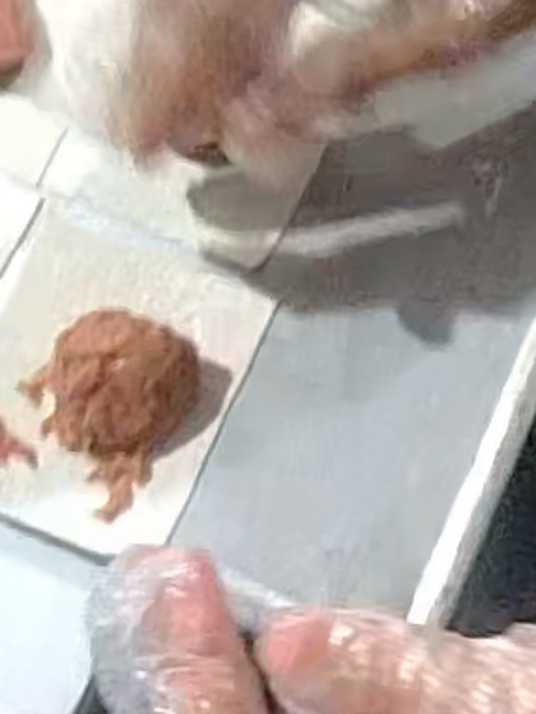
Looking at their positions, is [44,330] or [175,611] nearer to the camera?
[175,611]

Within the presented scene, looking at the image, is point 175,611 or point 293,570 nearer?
point 175,611

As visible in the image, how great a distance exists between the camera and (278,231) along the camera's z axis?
318 millimetres

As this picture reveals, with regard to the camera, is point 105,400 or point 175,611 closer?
point 175,611

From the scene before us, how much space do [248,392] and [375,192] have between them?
0.071 m

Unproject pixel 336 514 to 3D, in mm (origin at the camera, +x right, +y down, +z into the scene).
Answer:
(19, 44, 297)

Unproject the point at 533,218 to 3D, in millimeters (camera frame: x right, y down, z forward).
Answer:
(79, -41, 315)

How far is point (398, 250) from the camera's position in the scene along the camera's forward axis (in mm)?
316

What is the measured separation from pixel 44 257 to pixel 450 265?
11.9 cm

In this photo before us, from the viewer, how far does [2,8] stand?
0.321 meters

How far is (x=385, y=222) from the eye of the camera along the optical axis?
317 millimetres

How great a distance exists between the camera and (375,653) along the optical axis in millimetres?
186

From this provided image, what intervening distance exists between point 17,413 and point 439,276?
0.418ft

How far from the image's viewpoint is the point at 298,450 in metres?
0.303

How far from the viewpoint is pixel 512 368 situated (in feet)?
0.992

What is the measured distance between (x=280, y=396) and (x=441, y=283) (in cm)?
5.8

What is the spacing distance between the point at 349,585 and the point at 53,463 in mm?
89

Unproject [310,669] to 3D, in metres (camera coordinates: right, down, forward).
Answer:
(0.008, 0.058, 0.195)

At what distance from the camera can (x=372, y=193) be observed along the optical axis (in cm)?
31.9

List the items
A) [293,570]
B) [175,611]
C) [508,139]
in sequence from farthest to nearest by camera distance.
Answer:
1. [508,139]
2. [293,570]
3. [175,611]

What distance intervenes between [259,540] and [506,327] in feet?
0.308

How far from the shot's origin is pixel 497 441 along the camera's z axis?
297 mm

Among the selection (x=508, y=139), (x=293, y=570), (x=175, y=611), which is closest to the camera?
(x=175, y=611)
